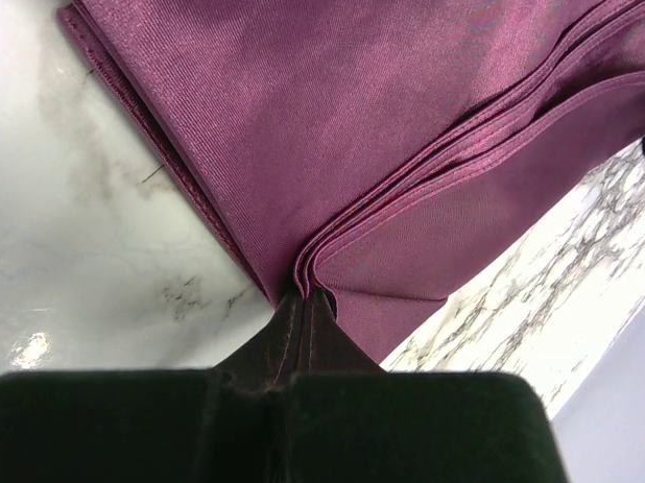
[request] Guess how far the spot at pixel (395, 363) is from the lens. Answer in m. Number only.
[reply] 0.223
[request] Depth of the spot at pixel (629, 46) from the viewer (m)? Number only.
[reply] 0.205
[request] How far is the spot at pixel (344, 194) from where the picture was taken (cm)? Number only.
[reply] 14.8
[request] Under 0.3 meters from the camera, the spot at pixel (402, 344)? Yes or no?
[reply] Yes.
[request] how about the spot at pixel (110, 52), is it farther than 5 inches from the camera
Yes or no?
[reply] No.
